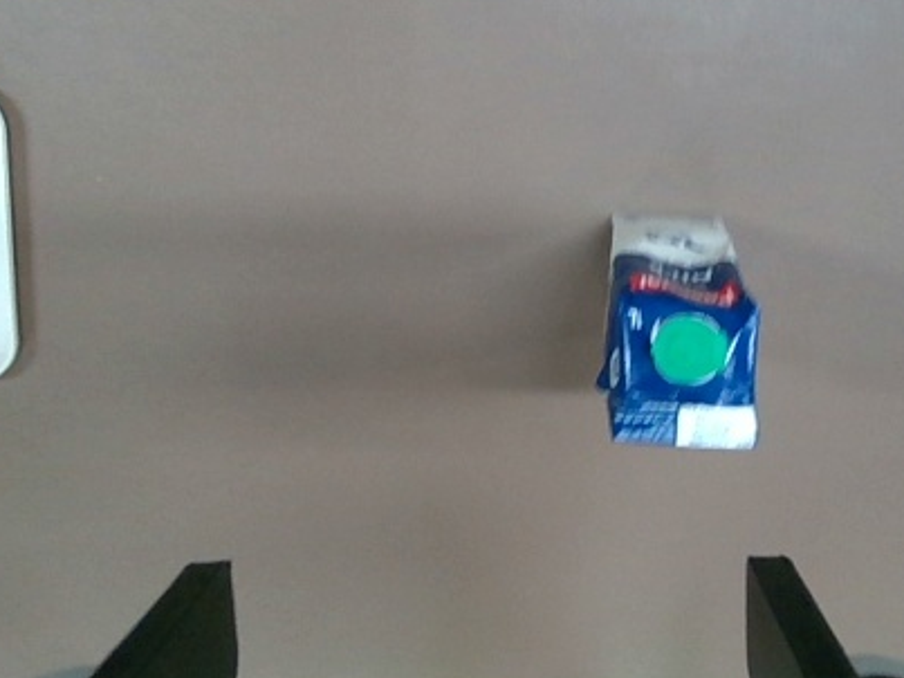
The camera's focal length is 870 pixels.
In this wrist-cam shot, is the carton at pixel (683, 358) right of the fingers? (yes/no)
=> yes
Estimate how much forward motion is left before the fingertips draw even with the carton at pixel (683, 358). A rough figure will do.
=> ~251mm
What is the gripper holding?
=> Nothing
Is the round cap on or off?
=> On
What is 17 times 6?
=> 102
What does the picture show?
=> A blue and white carton with a green cap sits on a plain greyish-brown surface, with two dark gripper fingers at the bottom and part of a white object at the left edge.
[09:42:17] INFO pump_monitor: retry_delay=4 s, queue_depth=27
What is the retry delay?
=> 4 s
